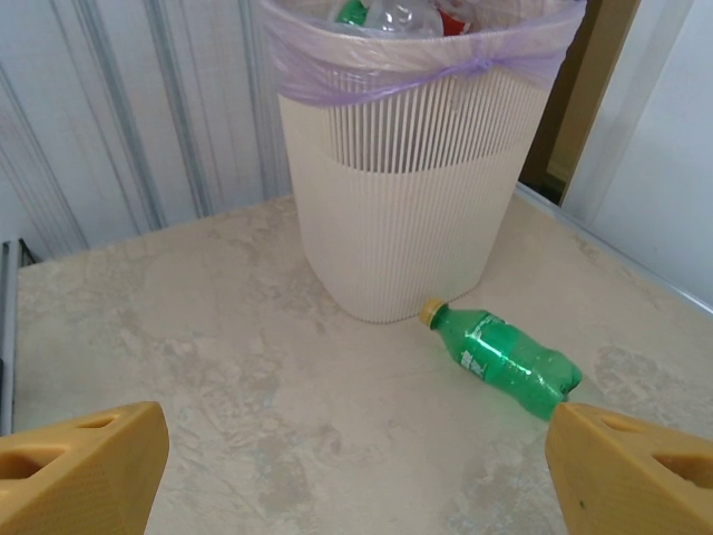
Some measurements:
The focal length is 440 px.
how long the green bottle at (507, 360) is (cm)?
15.5
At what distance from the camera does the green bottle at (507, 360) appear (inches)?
15.9
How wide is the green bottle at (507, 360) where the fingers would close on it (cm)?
5.7
